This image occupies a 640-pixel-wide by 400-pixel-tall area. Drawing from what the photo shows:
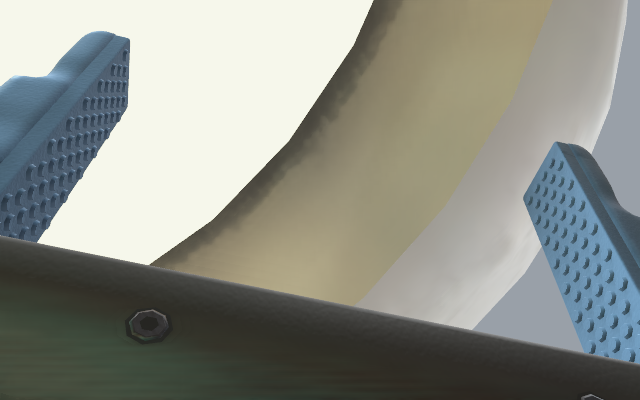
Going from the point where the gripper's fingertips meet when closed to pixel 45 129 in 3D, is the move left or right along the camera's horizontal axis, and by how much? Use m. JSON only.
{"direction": "left", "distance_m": 0.055}

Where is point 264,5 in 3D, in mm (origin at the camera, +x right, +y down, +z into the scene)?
(-23, -79, 234)

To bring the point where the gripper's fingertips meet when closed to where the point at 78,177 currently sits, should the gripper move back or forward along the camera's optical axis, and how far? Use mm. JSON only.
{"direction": "back", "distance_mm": 30}

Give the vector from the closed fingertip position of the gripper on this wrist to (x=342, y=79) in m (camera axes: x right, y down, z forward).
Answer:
(0.004, -0.034, 0.105)

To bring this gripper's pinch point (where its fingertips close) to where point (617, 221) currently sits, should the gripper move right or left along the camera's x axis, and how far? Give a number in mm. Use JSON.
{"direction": "right", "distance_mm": 59}

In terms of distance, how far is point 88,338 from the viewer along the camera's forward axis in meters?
0.056

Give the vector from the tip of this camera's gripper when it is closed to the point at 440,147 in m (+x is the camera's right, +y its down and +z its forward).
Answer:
(0.043, -0.001, 0.078)

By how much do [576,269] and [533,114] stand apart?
0.117m

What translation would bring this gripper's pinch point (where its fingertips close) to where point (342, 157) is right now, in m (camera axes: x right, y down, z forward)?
(0.004, 0.002, 0.096)

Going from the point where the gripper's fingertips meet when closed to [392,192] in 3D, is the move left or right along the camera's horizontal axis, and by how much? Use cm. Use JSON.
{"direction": "right", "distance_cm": 2.4}

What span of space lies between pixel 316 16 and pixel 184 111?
0.221 feet

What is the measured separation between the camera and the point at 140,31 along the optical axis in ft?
0.861

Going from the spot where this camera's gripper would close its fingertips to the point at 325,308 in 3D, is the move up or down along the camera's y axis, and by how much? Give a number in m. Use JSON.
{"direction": "down", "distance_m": 0.033}

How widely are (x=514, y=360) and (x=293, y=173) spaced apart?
0.194 m

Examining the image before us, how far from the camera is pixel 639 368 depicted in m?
0.072

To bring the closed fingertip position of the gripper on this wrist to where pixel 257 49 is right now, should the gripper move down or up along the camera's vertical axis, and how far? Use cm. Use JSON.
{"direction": "up", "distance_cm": 4.0}

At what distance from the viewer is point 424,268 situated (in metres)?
0.234

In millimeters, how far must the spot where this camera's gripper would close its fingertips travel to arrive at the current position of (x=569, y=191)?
59

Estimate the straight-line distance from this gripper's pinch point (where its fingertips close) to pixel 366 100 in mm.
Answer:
101

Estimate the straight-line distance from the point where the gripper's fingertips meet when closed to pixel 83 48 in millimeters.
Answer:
65
